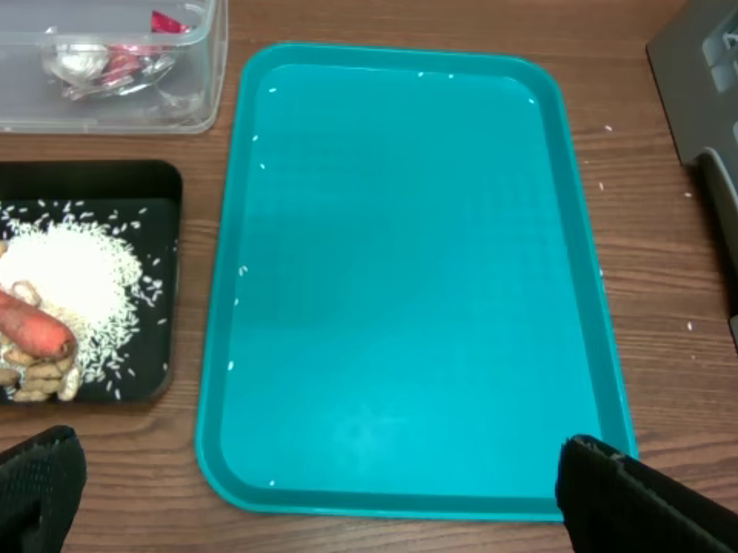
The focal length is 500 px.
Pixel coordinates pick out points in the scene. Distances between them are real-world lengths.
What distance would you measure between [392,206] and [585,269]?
16.4 cm

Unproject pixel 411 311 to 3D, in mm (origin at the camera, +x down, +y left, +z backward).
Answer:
(27, -32, -395)

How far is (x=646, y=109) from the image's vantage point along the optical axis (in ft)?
1.700

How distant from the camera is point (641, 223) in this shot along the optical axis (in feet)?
1.507

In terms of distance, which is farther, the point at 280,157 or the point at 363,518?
the point at 280,157

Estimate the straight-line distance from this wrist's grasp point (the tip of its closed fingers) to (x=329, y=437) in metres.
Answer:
0.266

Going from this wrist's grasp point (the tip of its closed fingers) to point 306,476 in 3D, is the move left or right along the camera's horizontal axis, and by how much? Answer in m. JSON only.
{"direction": "left", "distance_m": 0.033}

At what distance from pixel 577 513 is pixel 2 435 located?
1.205 feet

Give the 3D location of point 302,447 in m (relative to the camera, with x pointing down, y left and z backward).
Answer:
(0.119, 0.047, -0.342)

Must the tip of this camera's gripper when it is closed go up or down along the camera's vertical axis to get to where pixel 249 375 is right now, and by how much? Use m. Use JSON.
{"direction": "down", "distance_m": 0.038}

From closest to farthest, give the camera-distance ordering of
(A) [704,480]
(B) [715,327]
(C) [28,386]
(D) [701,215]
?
(C) [28,386] < (A) [704,480] < (B) [715,327] < (D) [701,215]

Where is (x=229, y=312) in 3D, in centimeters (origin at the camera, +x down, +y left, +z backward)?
(2.7, 10.6, -37.0)

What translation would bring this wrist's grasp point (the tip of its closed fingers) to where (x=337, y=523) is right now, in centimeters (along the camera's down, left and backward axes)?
(12.9, 1.1, -23.2)

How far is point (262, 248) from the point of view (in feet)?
1.305

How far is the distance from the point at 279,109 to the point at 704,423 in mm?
429

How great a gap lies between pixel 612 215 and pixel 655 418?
17.4 cm

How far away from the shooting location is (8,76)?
35.9cm

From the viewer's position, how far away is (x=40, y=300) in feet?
1.139

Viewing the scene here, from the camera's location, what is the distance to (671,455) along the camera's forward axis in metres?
0.378

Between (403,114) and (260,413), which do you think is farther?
(403,114)

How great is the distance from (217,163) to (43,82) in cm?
14.6

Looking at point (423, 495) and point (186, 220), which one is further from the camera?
point (186, 220)

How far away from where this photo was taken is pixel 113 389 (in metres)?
0.337

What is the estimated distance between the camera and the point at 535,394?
0.381 meters

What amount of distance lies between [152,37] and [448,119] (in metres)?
0.266

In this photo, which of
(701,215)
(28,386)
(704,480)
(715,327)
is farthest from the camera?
(701,215)

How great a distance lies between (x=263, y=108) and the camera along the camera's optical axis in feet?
1.491
